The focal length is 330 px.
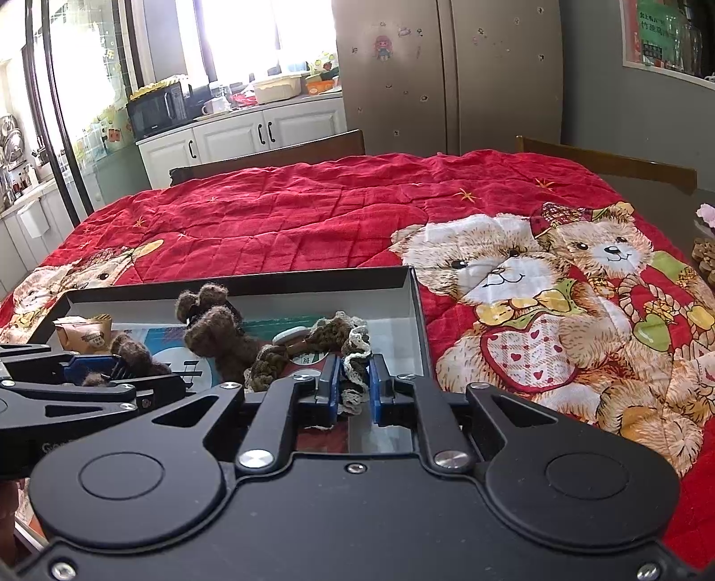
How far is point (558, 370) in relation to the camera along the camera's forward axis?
15.6 cm

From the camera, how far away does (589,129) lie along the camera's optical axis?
0.971 meters

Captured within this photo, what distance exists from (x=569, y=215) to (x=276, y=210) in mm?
335

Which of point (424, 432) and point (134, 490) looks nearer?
point (134, 490)

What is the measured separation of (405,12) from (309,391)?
1.321 metres

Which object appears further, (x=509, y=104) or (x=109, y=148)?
(x=109, y=148)

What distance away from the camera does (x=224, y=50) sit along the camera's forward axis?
169.5 centimetres

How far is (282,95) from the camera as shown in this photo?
158.3 centimetres

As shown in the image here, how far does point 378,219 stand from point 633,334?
25.7cm

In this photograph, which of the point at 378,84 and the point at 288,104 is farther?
the point at 288,104

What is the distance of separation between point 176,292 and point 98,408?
14.1cm

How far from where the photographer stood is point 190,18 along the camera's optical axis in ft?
4.890

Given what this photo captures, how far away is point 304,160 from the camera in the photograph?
0.660m

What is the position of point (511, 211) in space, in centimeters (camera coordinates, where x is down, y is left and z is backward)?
(-7.3, -16.3, -31.7)

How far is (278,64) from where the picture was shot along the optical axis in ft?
5.586

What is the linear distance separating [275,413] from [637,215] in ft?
1.335

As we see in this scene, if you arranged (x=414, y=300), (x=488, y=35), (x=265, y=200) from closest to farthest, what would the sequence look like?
(x=414, y=300) < (x=265, y=200) < (x=488, y=35)

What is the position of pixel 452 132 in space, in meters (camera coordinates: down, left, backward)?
(-0.584, -0.381, -1.178)

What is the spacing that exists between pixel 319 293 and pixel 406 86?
1176 mm

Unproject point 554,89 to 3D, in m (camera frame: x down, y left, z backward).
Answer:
(-0.776, -0.804, -1.004)

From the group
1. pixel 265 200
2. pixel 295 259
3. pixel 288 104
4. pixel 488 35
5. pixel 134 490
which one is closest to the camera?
pixel 134 490

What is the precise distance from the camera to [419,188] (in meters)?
0.385

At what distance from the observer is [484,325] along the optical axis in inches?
7.97
